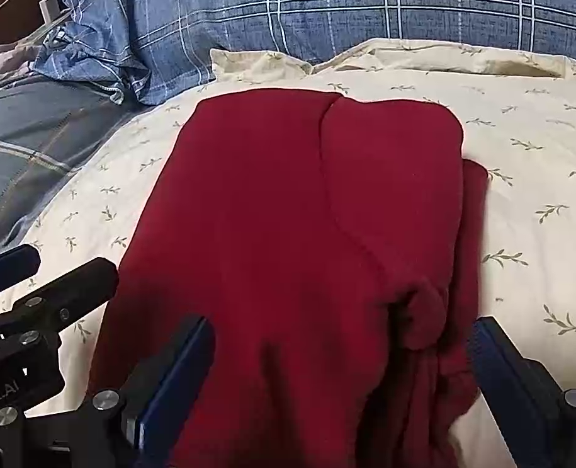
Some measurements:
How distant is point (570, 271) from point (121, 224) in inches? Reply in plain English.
Approximately 13.3 inches.
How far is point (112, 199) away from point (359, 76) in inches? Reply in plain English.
I get 11.5 inches.
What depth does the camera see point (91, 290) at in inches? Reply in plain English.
I'd estimate 5.8 inches.
